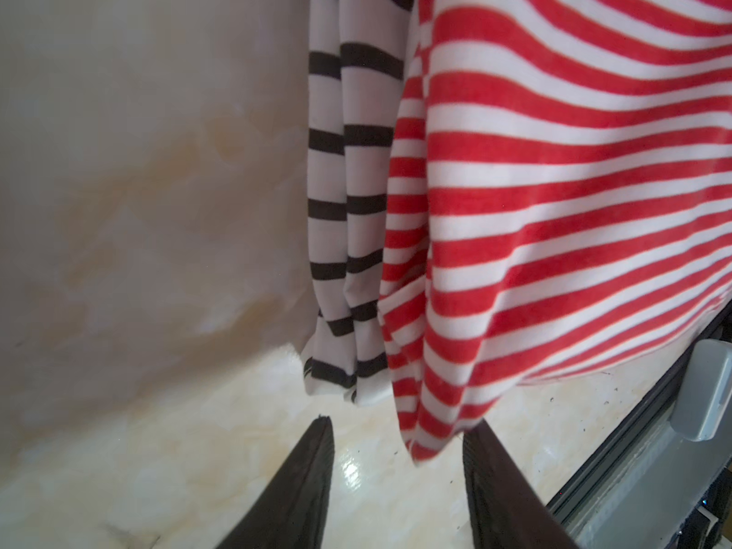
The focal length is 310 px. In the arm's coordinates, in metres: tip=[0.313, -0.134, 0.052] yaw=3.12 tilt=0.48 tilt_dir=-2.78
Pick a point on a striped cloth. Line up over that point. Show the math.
Striped cloth: at (608, 134)
Spot straight below the gripper: (345, 364)
Gap right in the image ~ 0.047 m
Gap up in the image ~ 0.083 m
Image right, in the arm's axes = (cos(yaw), sin(yaw)) = (cos(3.12), sin(3.12)) = (-1.000, 0.022)
Image up, in the arm's axes = (-sin(yaw), cos(yaw)) = (-0.022, -1.000)
Move = gap right * image right + gap up * image up = 0.047 * (-1.000, 0.022) + 0.083 * (-0.022, -1.000) = (-0.049, -0.082) m
Target = tip + move = (0.313, -0.134) + (-0.049, -0.082) = (0.264, -0.216) m
Length of the move = sqrt((-0.049)**2 + (-0.082)**2) = 0.096 m
Already lined up (within 0.02 m)? 0.096 >= 0.02, so no
